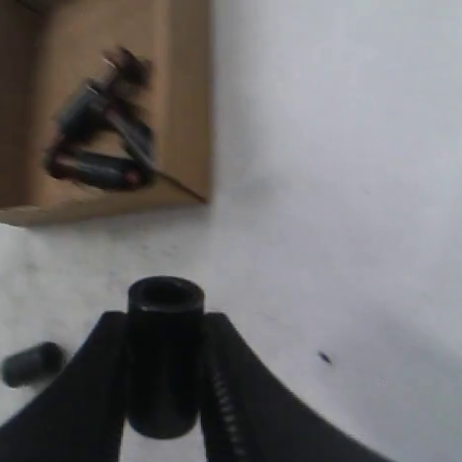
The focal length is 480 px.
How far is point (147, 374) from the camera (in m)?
0.104
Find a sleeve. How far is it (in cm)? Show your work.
Pixel: (164, 345)
Endpoints: (165, 276), (165, 438)
Span in pixels = 438 - 276 = 162 px
Actual span ~ 3.6 cm
Depth = focal length * actual span / span in pixels = 480 * 3.6 / 162 = 10.7 cm
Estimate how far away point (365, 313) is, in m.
0.179
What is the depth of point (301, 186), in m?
0.204
